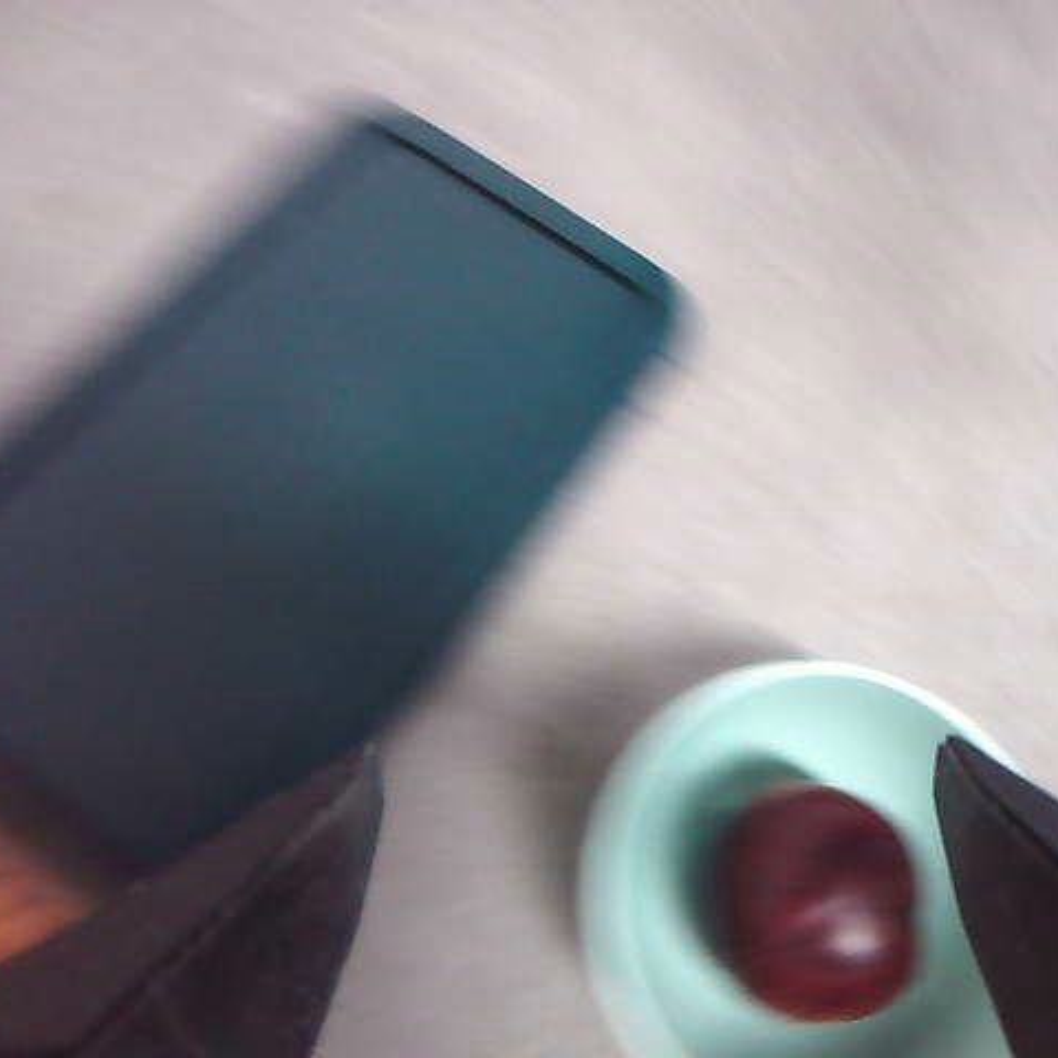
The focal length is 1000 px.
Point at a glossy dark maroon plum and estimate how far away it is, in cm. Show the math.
Location: (814, 880)
Opposite edges: (715, 904), (914, 899)
Size in pixels = √((914 − 715)² + (904 − 899)²) = 199 px
Actual size ≈ 5.1 cm
Distance = focal length × actual size / size in pixels = 1000 × 5.1 / 199 = 25.6 cm
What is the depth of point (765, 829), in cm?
25.8
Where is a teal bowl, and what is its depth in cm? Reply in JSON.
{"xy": [854, 728], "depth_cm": 31.0}
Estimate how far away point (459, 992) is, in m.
0.283
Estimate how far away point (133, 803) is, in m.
0.288
